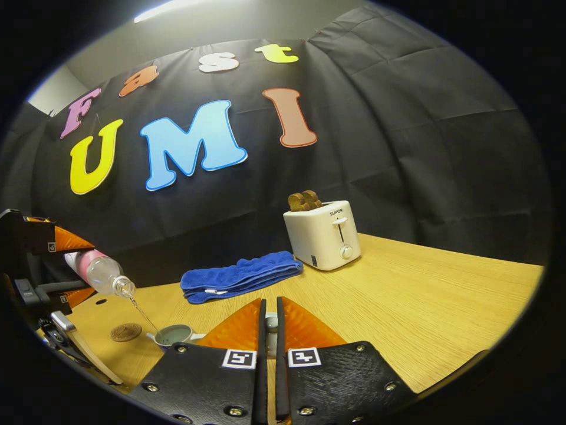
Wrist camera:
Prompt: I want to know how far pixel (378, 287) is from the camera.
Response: approx. 27.8 centimeters

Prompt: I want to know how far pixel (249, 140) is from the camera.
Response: approx. 64.0 centimeters

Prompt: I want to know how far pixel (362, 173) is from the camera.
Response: approx. 69.0 centimeters

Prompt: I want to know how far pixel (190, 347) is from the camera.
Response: approx. 5.7 centimeters

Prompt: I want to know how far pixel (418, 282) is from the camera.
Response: approx. 23.7 centimeters

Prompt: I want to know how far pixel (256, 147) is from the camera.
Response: approx. 64.5 centimeters

